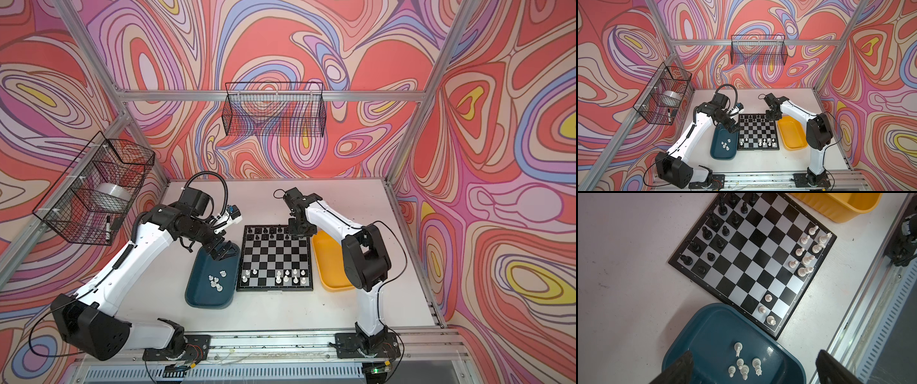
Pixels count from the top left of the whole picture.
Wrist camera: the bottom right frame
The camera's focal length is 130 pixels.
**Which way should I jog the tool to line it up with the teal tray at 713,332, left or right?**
left

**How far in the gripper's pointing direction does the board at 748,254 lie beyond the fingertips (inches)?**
9

